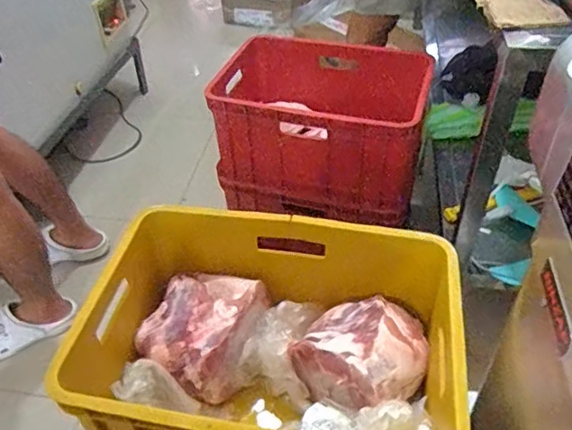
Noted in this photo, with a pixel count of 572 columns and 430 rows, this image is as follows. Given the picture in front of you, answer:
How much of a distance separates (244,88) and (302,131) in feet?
0.94

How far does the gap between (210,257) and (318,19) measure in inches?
86.54

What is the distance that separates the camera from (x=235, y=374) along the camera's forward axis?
85.1 cm

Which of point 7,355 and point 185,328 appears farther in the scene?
point 7,355

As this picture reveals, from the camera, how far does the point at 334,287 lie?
95.0cm

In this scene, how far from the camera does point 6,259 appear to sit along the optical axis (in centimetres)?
125.9

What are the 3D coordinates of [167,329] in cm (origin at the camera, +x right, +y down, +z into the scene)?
(-19.3, 18.7, 85.3)

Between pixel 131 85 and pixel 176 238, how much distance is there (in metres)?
1.57

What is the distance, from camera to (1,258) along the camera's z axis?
1255 mm

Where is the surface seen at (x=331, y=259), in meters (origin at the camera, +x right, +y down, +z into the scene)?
(0.077, 0.076, 0.898)

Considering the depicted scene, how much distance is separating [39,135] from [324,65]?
0.94 meters

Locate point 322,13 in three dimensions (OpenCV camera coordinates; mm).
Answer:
(194, -1062, 2739)

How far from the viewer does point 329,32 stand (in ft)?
8.99

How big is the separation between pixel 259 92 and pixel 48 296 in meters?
0.79

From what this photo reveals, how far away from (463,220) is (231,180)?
2.060 ft

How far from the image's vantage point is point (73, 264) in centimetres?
159.1

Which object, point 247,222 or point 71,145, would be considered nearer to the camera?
point 247,222

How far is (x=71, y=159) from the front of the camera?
2034mm

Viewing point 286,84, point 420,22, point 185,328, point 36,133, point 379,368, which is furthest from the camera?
point 420,22

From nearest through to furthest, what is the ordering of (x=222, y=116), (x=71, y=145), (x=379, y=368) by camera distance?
(x=379, y=368), (x=222, y=116), (x=71, y=145)

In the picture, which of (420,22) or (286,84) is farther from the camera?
(420,22)

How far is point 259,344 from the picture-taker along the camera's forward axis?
856 millimetres

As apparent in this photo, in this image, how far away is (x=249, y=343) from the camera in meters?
0.86
